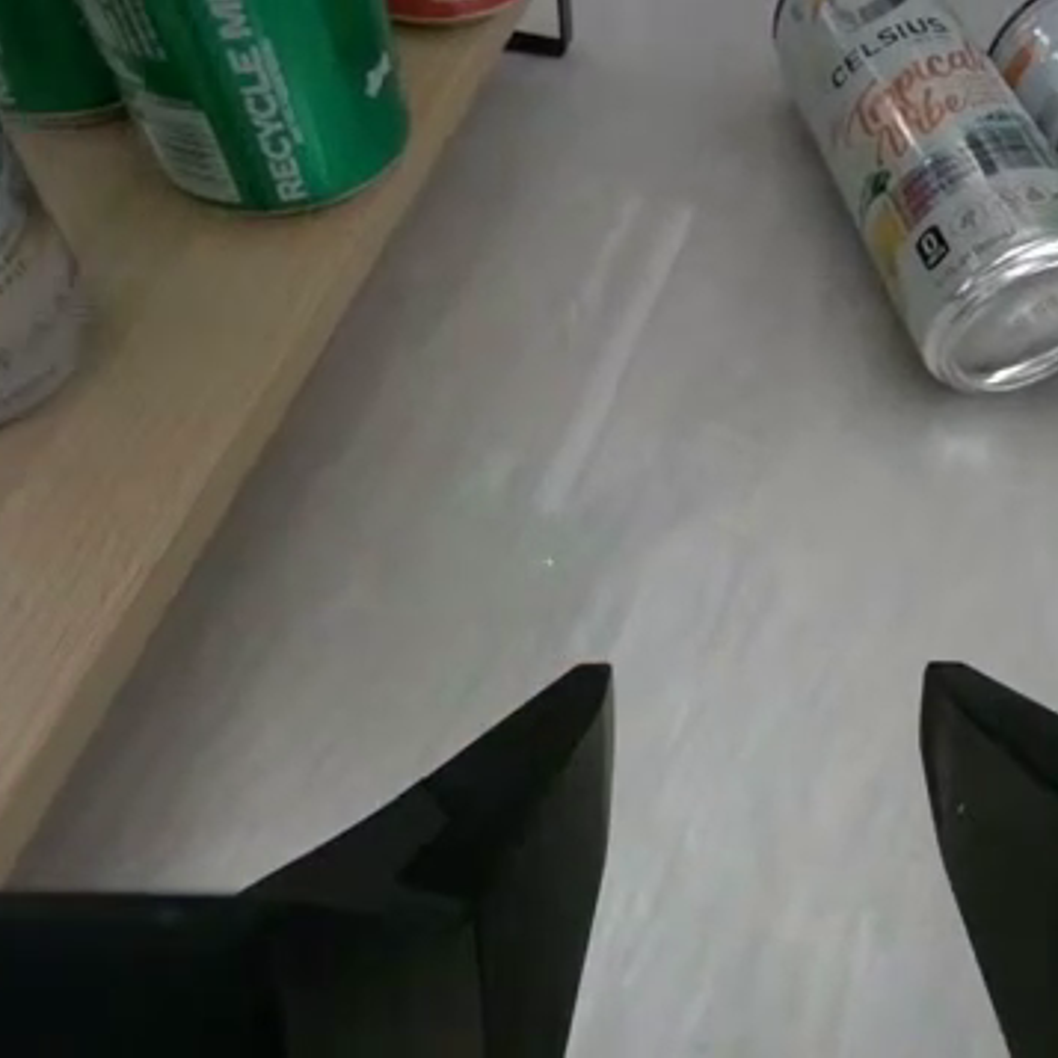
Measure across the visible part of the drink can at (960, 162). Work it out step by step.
Actual size ≈ 5.2 cm
Endpoints: (854, 215), (1031, 127)
Apparent size = √((1031 − 854)² + (215 − 127)²) = 198 px
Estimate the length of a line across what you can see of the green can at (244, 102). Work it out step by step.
Actual size ≈ 6.2 cm
Endpoints: (128, 102), (404, 102)
Apparent size = 404 − 128 = 276 px
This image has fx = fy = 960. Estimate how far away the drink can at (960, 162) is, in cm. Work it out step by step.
Depth = focal length × actual size / apparent size = 960 × 5.2 / 198 = 25.2 cm
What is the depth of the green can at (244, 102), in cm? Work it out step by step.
Depth = focal length × actual size / apparent size = 960 × 6.2 / 276 = 21.6 cm
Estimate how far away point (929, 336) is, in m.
0.26
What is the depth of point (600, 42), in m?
0.37
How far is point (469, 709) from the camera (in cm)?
22.8
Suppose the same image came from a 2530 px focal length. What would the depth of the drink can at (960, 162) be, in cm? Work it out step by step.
Depth = focal length × actual size / apparent size = 2530 × 5.2 / 198 = 66.4 cm
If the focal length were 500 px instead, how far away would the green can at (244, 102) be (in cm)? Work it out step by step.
Depth = focal length × actual size / apparent size = 500 × 6.2 / 276 = 11.2 cm
